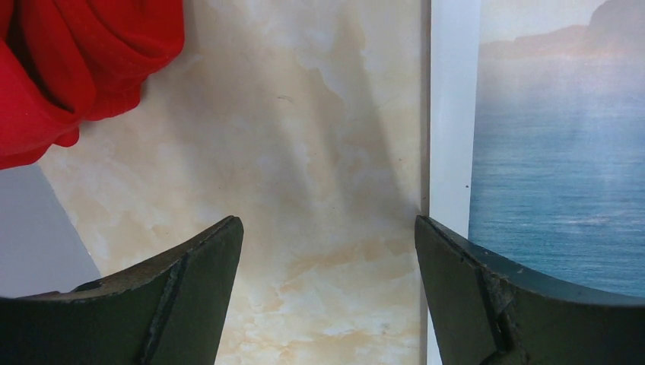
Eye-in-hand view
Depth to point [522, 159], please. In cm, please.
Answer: 13.5 cm
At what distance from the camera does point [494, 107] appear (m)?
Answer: 0.130 m
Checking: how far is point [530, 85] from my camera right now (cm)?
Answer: 12.6 cm
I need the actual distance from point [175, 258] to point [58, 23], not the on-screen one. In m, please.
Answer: 0.084 m
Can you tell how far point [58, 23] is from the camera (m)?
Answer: 0.103 m
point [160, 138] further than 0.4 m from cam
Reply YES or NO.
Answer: NO
